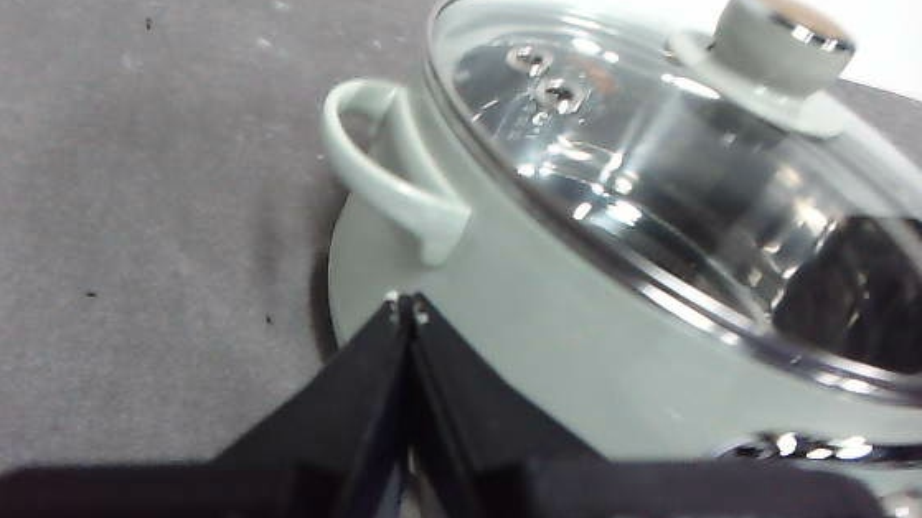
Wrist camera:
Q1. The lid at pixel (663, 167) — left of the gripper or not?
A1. no

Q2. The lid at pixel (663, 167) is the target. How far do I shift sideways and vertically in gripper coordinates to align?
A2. 12.9 cm to the right; 6.0 cm down

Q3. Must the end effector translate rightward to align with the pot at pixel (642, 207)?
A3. yes

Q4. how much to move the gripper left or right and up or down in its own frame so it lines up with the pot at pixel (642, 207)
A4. 12.0 cm to the right; 8.0 cm down

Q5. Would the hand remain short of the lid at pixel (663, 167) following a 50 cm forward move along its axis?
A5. no

